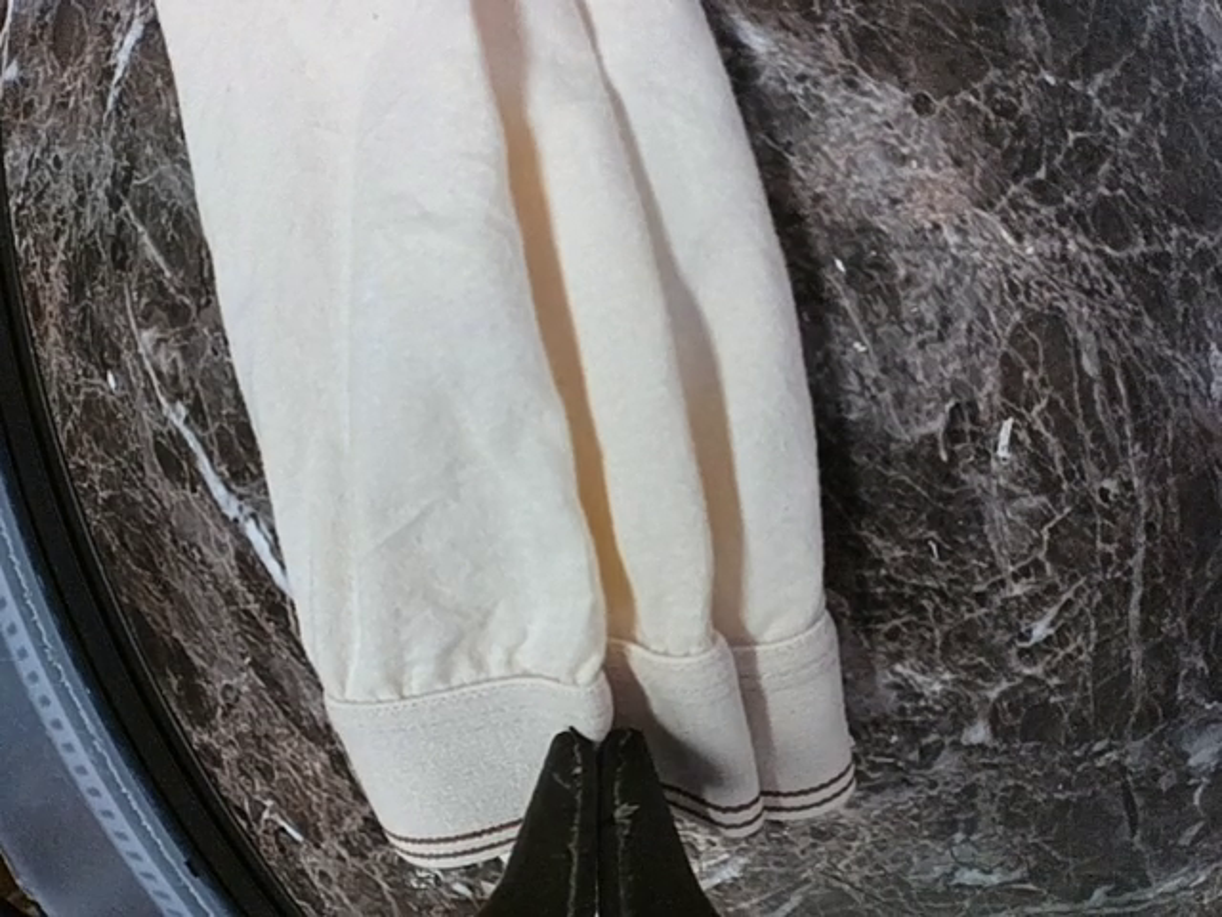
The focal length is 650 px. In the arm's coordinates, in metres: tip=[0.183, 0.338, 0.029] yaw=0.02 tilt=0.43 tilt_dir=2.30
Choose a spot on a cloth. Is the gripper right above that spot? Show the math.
Cloth: pixel (503, 285)
Going straight down, the gripper lands at: (624, 736)
Error right in the image ~ -0.010 m
Error up in the image ~ 0.075 m
Image right, in the arm's axes = (cos(yaw), sin(yaw)) = (cos(0.02), sin(0.02)) = (1.000, 0.020)
Image up, in the arm's axes = (-sin(yaw), cos(yaw)) = (-0.020, 1.000)
Move = error right * image right + error up * image up = -0.010 * (1.000, 0.020) + 0.075 * (-0.020, 1.000) = (-0.011, 0.075) m
Target = tip + move = (0.183, 0.338) + (-0.011, 0.075) = (0.172, 0.413) m
Distance to move = sqrt((-0.011)**2 + 0.075**2) = 0.076 m
Lined up (within 0.02 m)? 0.076 >= 0.02, so no
